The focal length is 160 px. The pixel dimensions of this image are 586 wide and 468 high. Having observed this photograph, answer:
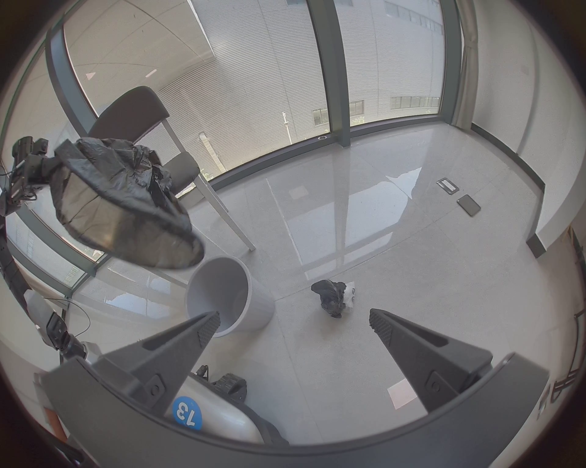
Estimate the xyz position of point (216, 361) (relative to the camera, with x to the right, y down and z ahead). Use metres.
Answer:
(-0.296, 0.498, 0.472)

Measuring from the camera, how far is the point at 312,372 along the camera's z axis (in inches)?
15.78

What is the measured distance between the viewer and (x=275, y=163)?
3.553ft

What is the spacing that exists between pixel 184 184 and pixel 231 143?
0.763 m

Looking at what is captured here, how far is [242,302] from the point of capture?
0.576 metres

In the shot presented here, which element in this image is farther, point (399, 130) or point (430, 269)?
point (399, 130)

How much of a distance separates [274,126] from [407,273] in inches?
44.88

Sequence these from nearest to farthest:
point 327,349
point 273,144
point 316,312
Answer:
point 327,349, point 316,312, point 273,144

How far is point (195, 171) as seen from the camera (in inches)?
14.77

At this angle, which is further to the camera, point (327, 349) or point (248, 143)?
point (248, 143)

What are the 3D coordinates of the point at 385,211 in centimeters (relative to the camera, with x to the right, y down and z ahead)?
(43.6, -10.6, 67.3)

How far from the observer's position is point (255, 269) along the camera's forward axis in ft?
2.181

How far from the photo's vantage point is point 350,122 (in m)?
1.054

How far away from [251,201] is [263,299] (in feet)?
2.076

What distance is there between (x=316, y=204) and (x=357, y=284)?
0.434m

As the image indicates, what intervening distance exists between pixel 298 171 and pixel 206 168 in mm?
661

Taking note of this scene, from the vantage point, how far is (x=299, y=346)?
0.458 metres

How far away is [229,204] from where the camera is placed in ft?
3.141

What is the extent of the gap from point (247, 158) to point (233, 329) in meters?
1.093

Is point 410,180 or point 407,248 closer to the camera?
point 407,248

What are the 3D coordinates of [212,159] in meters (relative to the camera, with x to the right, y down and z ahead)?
(-0.565, -0.524, 0.972)

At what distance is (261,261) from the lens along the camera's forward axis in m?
0.682

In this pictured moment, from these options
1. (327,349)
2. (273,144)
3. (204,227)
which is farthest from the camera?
(273,144)
